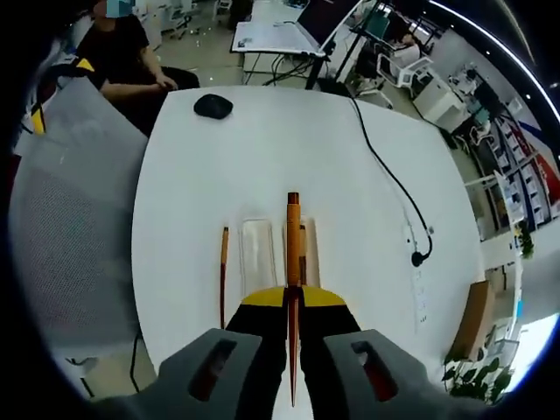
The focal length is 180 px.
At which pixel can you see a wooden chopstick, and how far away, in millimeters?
(293,236), 125 millimeters

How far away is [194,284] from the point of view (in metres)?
0.251

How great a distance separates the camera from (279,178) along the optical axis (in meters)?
0.357

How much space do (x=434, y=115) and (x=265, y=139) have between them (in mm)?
3732

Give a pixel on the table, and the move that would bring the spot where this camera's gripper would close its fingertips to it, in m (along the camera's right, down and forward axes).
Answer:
(262, 149), offset (-0.066, -0.172, 0.247)

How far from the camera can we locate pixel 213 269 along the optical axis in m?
0.268

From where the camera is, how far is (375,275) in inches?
12.93

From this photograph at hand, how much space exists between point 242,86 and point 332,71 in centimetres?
185.1

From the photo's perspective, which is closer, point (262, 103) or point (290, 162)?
point (290, 162)

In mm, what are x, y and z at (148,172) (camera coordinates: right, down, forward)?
(-289, -66, 295)

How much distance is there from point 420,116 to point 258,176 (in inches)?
135.21

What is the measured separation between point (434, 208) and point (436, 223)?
5.1cm

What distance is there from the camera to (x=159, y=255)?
0.826ft

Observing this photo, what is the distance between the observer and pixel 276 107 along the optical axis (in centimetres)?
43.5

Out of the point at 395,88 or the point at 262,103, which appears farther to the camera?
the point at 395,88

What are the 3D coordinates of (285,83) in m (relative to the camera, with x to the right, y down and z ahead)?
(-0.036, -1.284, 1.658)

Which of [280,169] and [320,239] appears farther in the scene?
[280,169]

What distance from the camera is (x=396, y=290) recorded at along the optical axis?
1.068 feet

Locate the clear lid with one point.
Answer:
(257,254)

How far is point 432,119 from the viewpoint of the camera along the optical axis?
2456 mm
